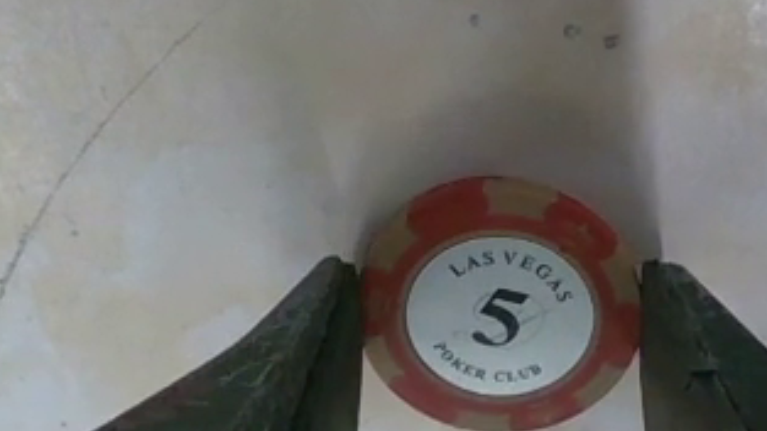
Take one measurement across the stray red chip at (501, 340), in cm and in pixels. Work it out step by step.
Physical size ≈ 3.7 cm
Edge pixels: (501, 179), (501, 429)
Size in pixels = 429 - 179 = 250 px
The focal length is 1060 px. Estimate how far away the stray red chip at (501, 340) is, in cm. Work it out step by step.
Depth = focal length × physical size / size in pixels = 1060 × 3.7 / 250 = 15.7 cm
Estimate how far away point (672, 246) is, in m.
0.15
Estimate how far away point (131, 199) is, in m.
0.15
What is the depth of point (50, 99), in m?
0.14
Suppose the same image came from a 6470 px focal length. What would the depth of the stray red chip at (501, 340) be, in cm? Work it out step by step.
Depth = focal length × physical size / size in pixels = 6470 × 3.7 / 250 = 95.8 cm
